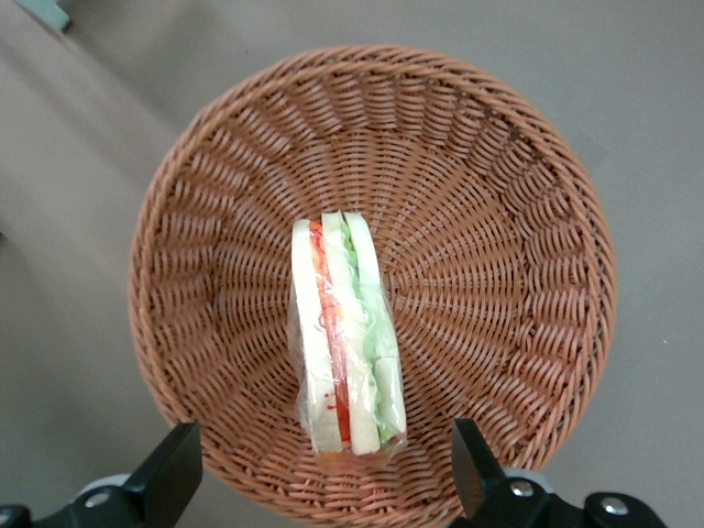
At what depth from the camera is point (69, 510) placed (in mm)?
98

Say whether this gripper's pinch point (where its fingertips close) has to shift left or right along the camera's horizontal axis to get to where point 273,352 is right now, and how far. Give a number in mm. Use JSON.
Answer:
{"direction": "left", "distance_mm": 46}

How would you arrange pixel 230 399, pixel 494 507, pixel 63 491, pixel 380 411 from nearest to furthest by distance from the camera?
pixel 494 507 → pixel 380 411 → pixel 230 399 → pixel 63 491

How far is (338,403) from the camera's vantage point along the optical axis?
20.0cm

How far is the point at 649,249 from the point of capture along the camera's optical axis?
30.2cm

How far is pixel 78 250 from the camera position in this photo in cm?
32.0

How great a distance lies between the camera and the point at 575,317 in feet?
0.846

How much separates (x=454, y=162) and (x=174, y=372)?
0.233 m

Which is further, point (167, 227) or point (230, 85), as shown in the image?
point (230, 85)

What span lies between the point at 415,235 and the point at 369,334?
101 millimetres

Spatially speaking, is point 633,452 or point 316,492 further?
point 633,452

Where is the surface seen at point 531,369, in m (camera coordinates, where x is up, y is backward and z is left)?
(-0.064, -0.276, -0.115)

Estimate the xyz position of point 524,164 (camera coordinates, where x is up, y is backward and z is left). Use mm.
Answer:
(65, -262, -104)

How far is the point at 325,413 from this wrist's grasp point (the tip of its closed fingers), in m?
0.040

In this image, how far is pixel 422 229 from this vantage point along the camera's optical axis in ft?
0.964

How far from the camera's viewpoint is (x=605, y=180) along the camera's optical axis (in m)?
0.301

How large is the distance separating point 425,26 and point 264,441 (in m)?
0.312

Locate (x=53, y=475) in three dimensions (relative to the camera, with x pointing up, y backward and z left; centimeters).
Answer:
(-15.9, -32.8, 23.3)

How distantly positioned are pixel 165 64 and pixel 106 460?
303 millimetres

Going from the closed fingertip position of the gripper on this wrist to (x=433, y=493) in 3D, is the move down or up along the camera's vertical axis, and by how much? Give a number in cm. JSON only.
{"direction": "down", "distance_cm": 8.7}

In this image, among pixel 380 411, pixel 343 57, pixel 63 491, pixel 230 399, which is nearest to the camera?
pixel 380 411

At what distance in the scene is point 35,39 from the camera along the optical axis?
315 mm

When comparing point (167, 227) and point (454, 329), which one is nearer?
point (167, 227)

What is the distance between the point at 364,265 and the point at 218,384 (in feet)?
0.453

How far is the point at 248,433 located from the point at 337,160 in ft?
0.643

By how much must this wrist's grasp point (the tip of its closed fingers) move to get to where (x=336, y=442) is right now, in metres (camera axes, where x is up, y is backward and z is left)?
(-0.027, -0.034, -0.003)

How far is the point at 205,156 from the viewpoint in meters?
0.266
